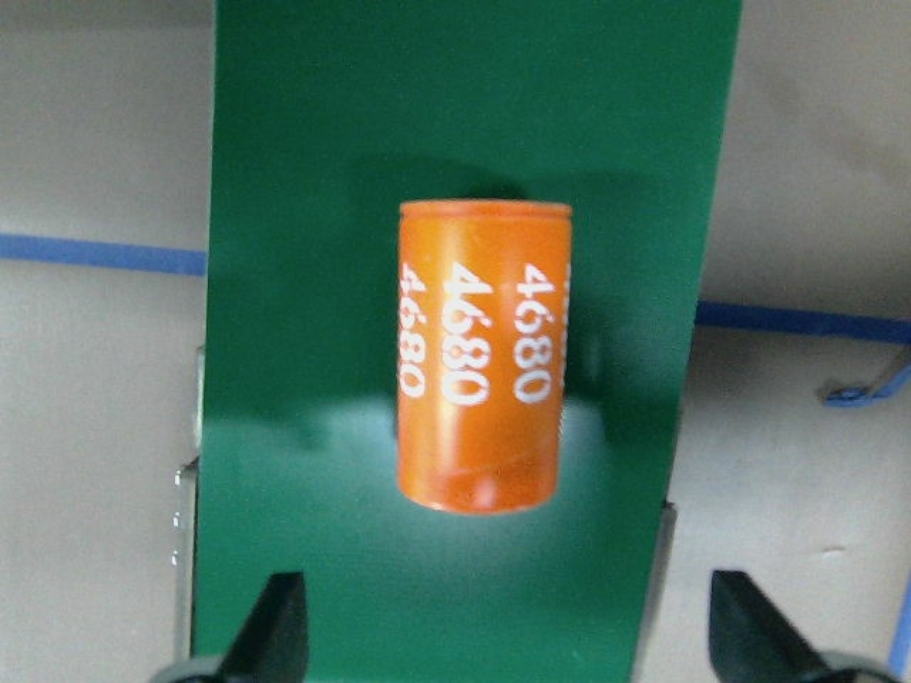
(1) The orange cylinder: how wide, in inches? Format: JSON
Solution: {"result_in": 1.7}
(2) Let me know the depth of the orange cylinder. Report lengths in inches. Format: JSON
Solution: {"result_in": 6.3}
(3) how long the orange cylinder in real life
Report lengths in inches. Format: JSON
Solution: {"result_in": 3.1}
